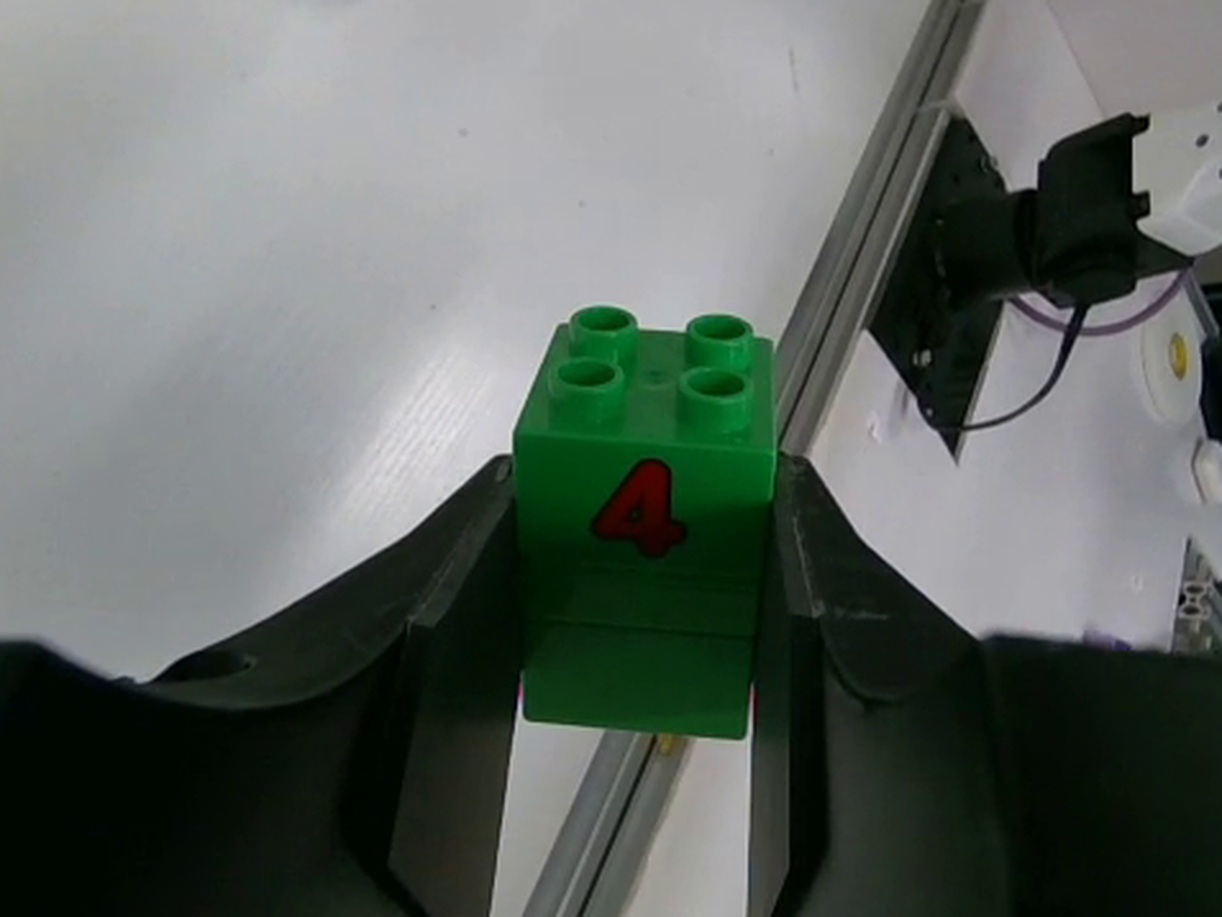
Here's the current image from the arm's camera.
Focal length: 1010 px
Q1. Estimate the physical length of the dark green lego near (x=646, y=426) from the picture. (in inches)
A1. 2.2

